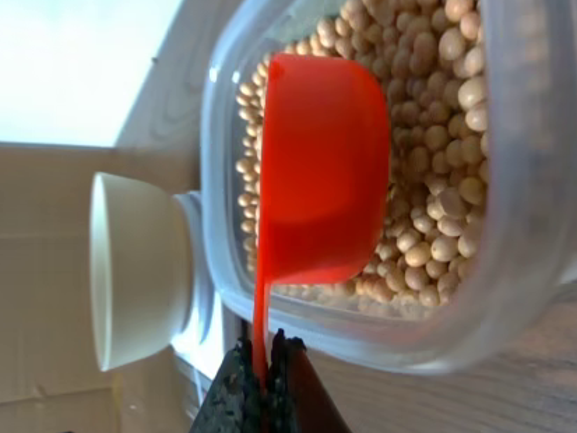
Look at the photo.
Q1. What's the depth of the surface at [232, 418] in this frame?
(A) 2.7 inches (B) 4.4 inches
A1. (A) 2.7 inches

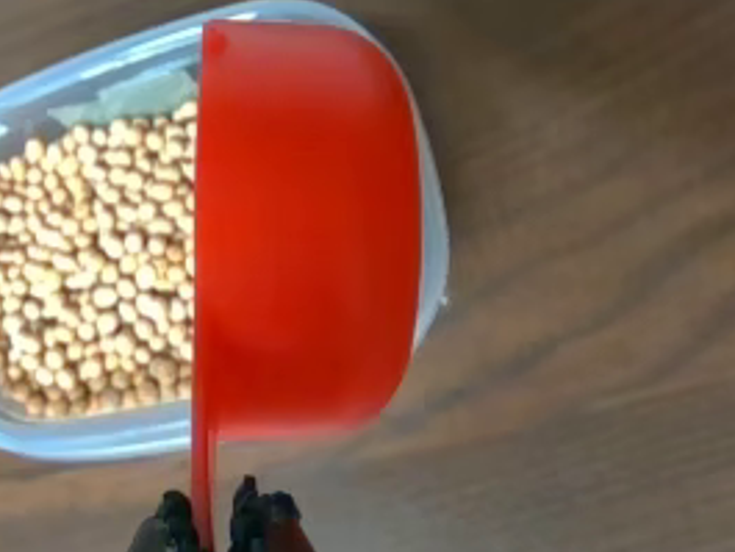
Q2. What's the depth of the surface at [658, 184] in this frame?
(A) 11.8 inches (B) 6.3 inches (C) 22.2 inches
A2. (A) 11.8 inches

